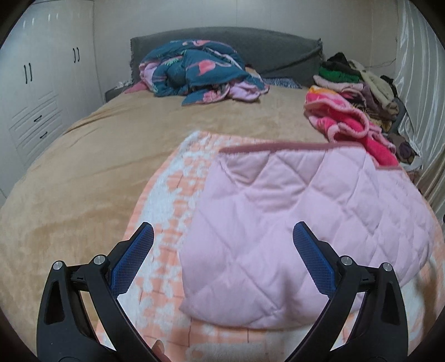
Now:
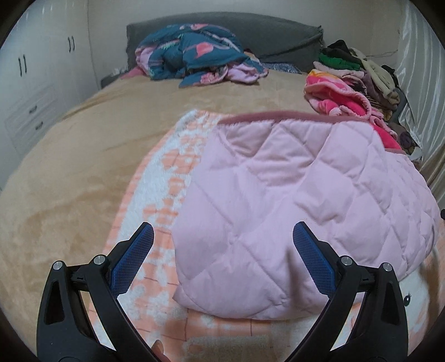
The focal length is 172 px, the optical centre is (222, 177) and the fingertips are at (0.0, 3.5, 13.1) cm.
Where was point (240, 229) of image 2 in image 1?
[237, 252]
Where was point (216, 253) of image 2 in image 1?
[217, 272]
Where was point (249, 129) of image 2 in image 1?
[247, 159]
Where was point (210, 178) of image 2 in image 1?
[212, 206]
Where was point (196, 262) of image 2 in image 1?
[199, 279]
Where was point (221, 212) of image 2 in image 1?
[220, 237]
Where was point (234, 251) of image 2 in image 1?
[232, 271]
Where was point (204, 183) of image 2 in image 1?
[206, 211]
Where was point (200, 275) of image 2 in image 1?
[203, 290]
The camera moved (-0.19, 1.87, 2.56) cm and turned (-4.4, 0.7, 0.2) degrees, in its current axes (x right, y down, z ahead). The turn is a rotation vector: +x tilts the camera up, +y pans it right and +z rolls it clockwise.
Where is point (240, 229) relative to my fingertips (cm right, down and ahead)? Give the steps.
Match in image 1: (237, 252)
Lens distortion: small
Corrected for the turn = (237, 252) rotated by (4.4, -0.7, -0.2) degrees = (235, 237)
Shift in y = 237 − 229 = 8 px, too small to triangulate
Estimated depth ≈ 15.4 cm
Right of the camera ≈ 1.7 cm
Down from the camera ≈ 4.9 cm
Offset = (right, down, depth) − fingertips = (1.7, 4.9, 15.4) − (0.0, 3.5, 13.1) = (1.7, 1.4, 2.3) cm
Between the fingers? no
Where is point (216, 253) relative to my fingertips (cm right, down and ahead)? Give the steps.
Match in image 1: (217, 272)
Lens distortion: too large to triangulate
Estimated depth ≈ 14.4 cm
Right of the camera ≈ -0.5 cm
Down from the camera ≈ 6.8 cm
Offset = (right, down, depth) − fingertips = (-0.5, 6.8, 14.4) − (0.0, 3.5, 13.1) = (-0.5, 3.3, 1.3) cm
Between the fingers? no
